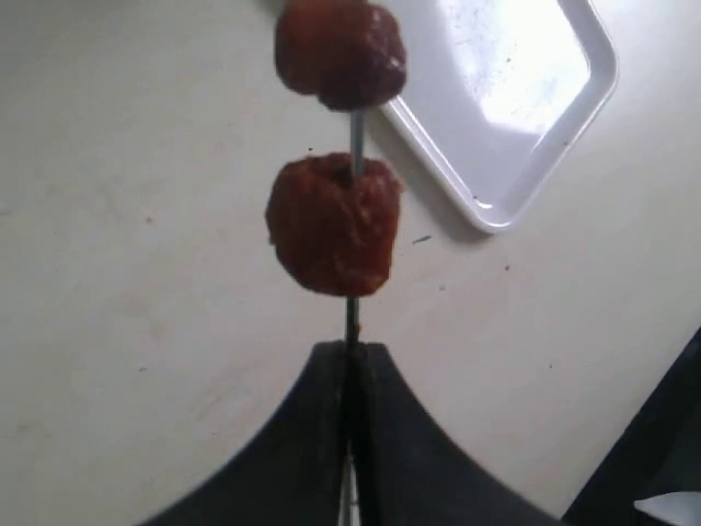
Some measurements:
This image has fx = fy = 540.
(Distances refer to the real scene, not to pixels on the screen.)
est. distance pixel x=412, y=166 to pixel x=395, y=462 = 9.8 in
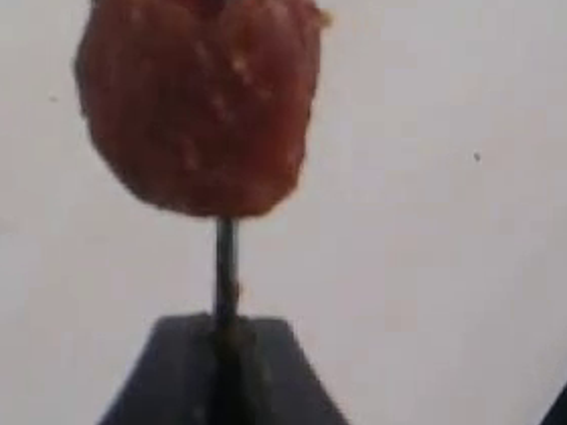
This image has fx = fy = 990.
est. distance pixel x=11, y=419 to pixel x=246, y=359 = 6.5 in
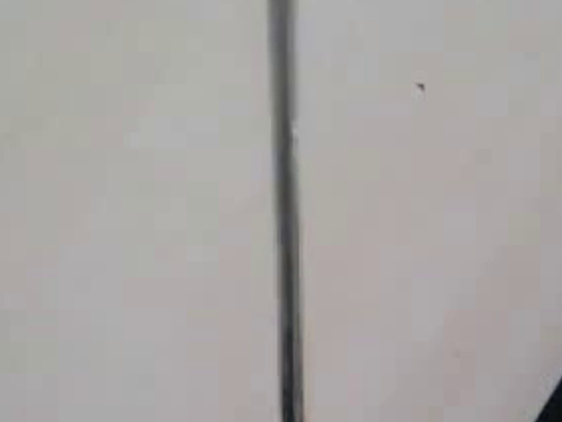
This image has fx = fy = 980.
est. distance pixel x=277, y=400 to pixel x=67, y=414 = 2.0 in
